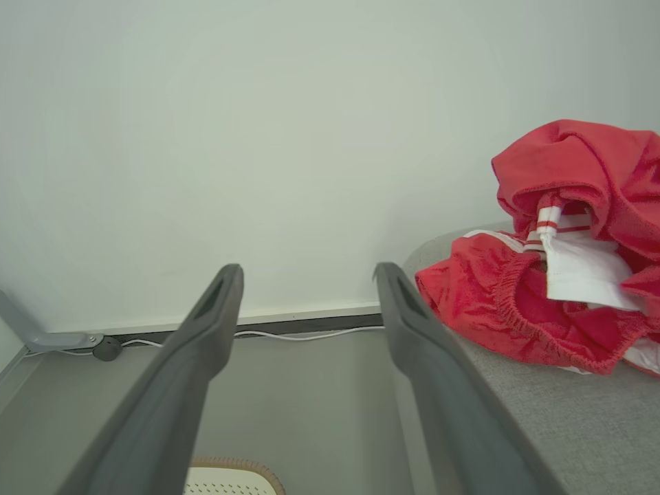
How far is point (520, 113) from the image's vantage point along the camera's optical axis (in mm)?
499

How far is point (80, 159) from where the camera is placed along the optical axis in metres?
0.521

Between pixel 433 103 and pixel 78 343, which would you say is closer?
pixel 433 103

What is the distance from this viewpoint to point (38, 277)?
648 mm

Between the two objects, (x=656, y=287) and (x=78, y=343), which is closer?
(x=656, y=287)

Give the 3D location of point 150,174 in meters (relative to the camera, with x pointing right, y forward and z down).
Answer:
(-0.297, 0.541, -0.123)

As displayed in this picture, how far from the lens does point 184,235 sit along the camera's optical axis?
60.7 cm

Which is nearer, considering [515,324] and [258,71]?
[515,324]

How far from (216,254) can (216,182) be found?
0.484ft

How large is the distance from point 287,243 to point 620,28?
545 millimetres

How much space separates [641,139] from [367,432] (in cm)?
50.4

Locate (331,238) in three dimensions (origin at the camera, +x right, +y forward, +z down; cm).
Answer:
(0.4, 61.7, -1.7)

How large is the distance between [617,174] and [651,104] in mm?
430

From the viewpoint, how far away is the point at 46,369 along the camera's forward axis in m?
0.717

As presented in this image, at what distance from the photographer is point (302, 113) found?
49.6cm

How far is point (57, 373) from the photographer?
2.307 feet

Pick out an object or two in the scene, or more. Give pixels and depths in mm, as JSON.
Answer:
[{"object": "clothing", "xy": [592, 289], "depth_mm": 211}]

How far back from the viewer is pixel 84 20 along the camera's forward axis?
0.410 meters
